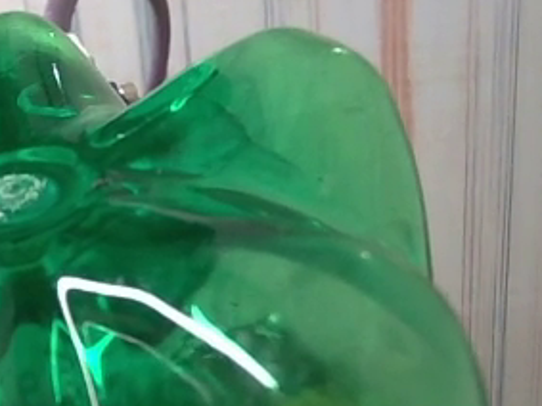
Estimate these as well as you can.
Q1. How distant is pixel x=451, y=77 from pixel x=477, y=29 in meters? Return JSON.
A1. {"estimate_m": 0.048}

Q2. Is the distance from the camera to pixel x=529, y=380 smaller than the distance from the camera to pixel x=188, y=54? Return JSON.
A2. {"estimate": false}

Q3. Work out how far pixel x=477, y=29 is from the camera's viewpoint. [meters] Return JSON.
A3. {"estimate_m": 0.767}

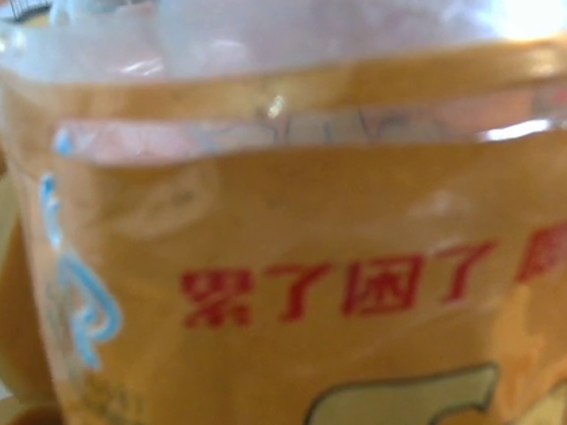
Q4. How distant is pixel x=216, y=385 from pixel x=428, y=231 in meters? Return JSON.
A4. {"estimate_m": 0.024}

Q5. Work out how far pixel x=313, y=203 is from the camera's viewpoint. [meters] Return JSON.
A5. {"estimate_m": 0.047}

